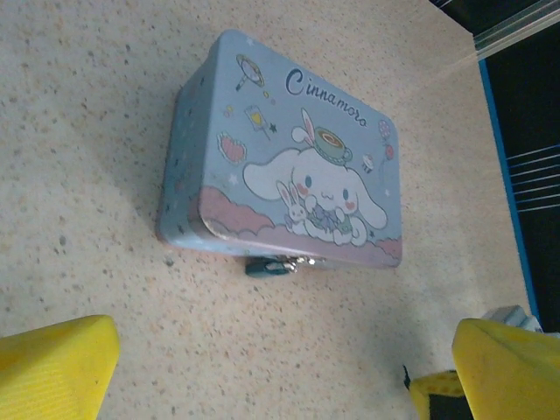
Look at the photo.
Of the pair the surface at (x=200, y=143) and the surface at (x=467, y=220), the one farther out is the surface at (x=467, y=220).
Of the pair the surface at (x=415, y=145) and the surface at (x=226, y=250), the one farther out is the surface at (x=415, y=145).
Of the pair the surface at (x=126, y=240) and the surface at (x=477, y=148), the one farther out is the surface at (x=477, y=148).
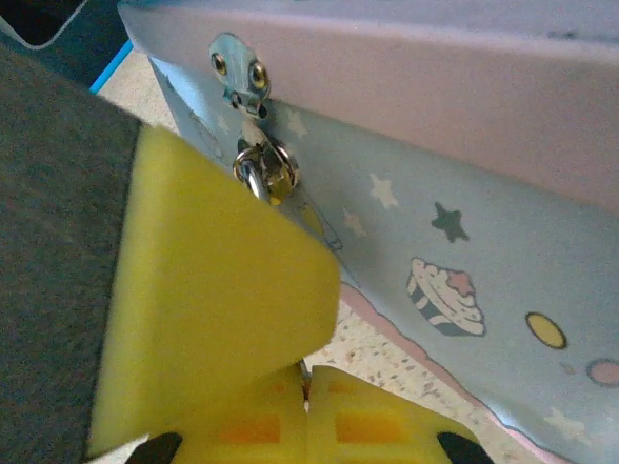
Of the pair the surface at (x=20, y=410) and the surface at (x=435, y=176), the one farther out is the surface at (x=435, y=176).
Of the pair the surface at (x=379, y=170) and the surface at (x=572, y=45), the one farther out is the surface at (x=379, y=170).
Of the pair the surface at (x=450, y=159) and the surface at (x=57, y=385), the one farther out is the surface at (x=450, y=159).
